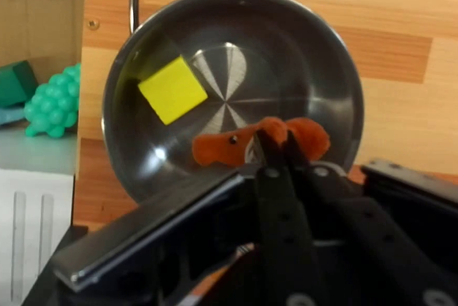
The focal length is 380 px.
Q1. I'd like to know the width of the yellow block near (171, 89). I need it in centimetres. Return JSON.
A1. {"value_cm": 3.0}

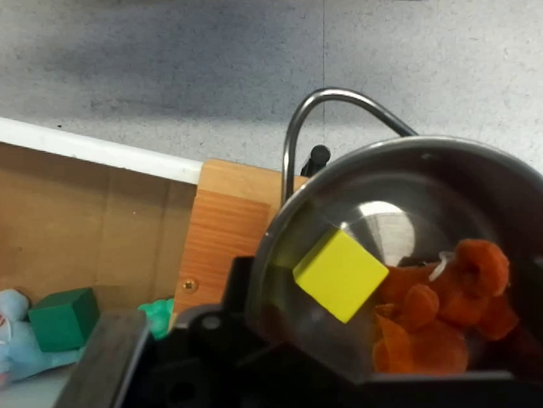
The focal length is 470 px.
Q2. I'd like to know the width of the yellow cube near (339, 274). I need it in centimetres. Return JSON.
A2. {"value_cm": 3.3}

